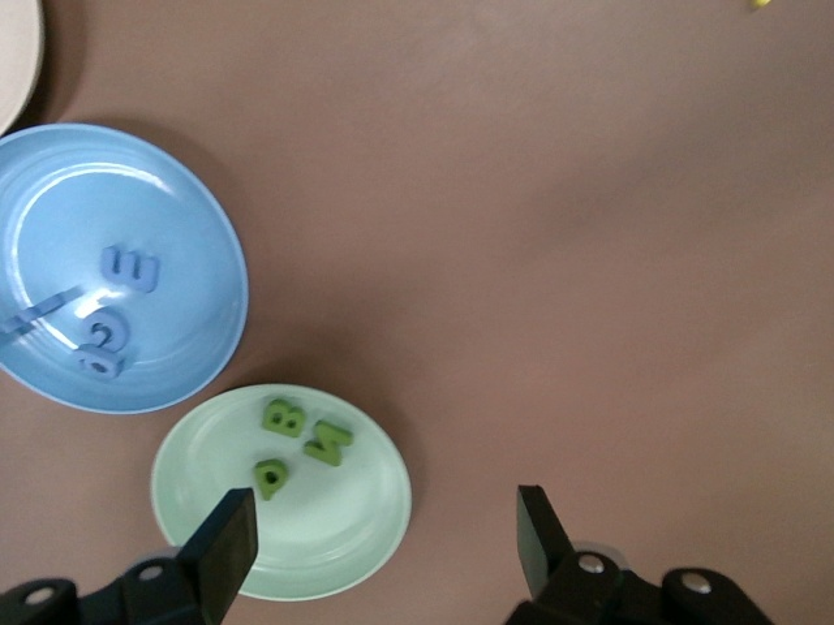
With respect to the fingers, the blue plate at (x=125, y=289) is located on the left.
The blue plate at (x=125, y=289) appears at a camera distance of thirty-six centimetres.
